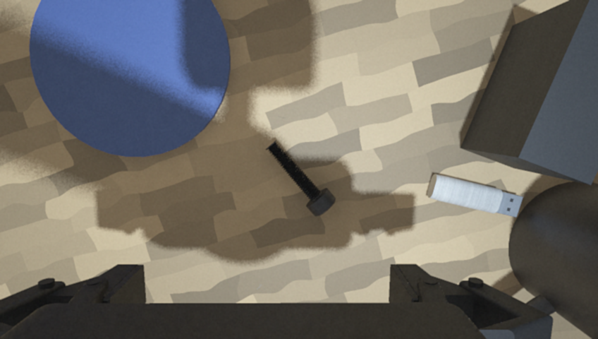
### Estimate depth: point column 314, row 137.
195 mm

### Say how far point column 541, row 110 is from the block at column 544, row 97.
6 mm

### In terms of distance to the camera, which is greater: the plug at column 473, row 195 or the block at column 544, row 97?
The plug

